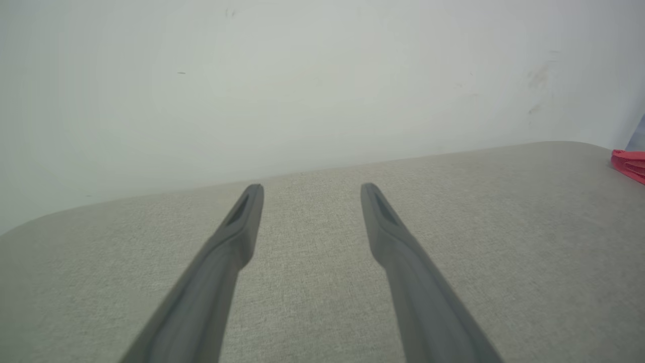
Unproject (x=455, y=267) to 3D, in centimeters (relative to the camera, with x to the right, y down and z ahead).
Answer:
(12.2, 8.7, 22.3)

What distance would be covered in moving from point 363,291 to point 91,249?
309 millimetres

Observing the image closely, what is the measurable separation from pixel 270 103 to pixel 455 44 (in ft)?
1.40

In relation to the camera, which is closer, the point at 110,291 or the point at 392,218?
the point at 392,218

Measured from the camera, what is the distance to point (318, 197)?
1.116 ft

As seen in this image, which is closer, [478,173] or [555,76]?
[478,173]

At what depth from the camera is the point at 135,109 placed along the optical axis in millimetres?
468

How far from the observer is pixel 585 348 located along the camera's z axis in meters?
0.16

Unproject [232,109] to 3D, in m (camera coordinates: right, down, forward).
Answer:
(-0.186, -0.131, 0.504)

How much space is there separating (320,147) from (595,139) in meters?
0.92

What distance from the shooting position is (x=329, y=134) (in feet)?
1.88

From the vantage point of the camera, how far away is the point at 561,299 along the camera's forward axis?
7.48 inches

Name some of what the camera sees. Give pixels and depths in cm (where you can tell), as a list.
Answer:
- white wall (302, 76): 50.2 cm
- garment (630, 164)

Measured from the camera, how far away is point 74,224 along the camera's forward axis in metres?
0.33

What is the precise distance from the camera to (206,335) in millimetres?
61

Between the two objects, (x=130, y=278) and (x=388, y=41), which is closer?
(x=130, y=278)

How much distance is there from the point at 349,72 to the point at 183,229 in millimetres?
425

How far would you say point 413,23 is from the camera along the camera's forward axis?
19.57 inches
